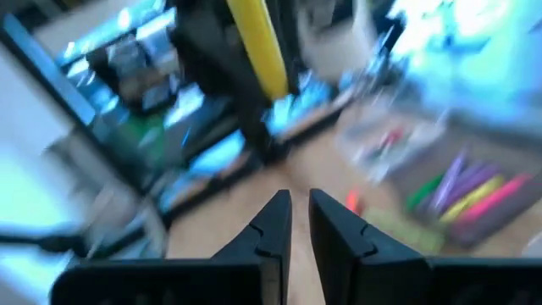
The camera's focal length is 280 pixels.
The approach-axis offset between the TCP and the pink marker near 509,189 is 25.1 centimetres.
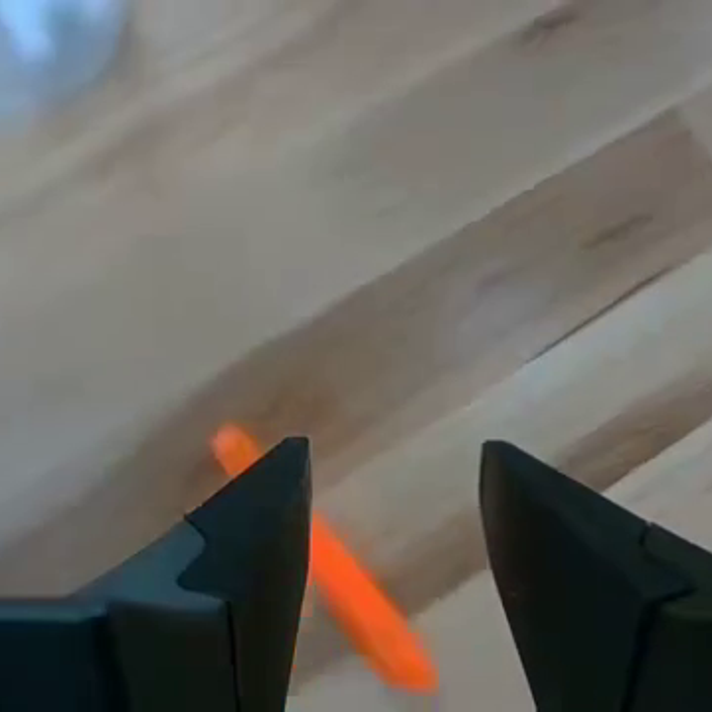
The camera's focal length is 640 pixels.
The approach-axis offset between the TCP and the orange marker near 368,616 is 4.6 centimetres.
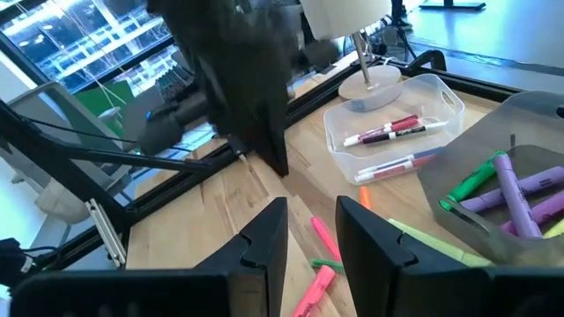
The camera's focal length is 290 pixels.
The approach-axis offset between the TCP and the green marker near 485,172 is 24.2 centimetres.
